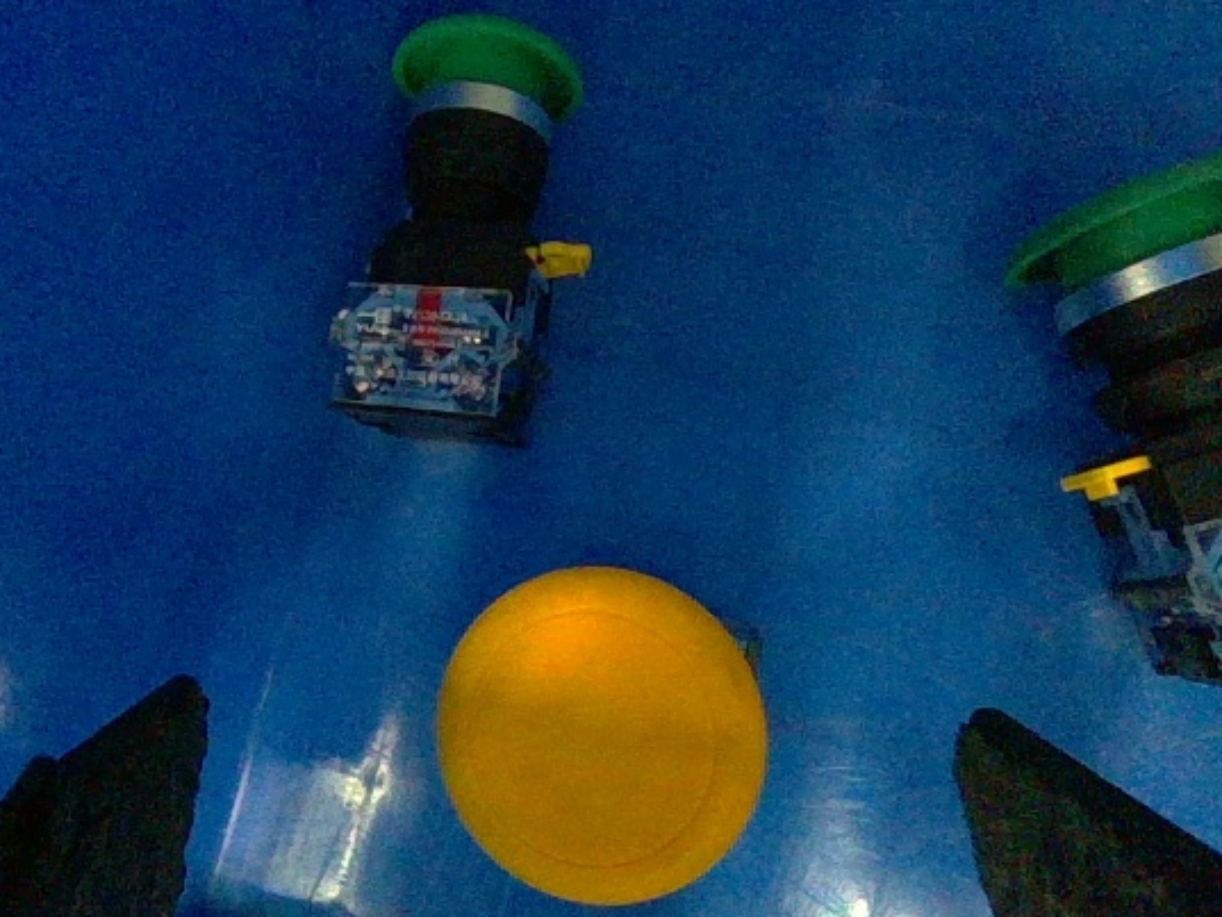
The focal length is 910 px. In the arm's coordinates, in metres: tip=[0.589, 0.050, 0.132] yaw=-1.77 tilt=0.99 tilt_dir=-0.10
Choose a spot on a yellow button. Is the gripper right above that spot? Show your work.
Yellow button: at (601, 727)
Where the gripper would land: (572, 733)
Error right in the image ~ 0.003 m
Error up in the image ~ 0.001 m
Image right, in the arm's axes = (cos(yaw), sin(yaw)) = (cos(-1.77), sin(-1.77)) = (-0.198, -0.980)
Image up, in the arm's axes = (-sin(yaw), cos(yaw)) = (0.980, -0.198)
Move = error right * image right + error up * image up = 0.003 * (-0.198, -0.980) + 0.001 * (0.980, -0.198) = (0.000, -0.003) m
New position = tip + move = (0.589, 0.050) + (0.000, -0.003) = (0.589, 0.047) m
Length of the move = sqrt(0.000**2 + (-0.003)**2) = 0.003 m
Lined up (within 0.02 m)? 0.003 < 0.02, so yes
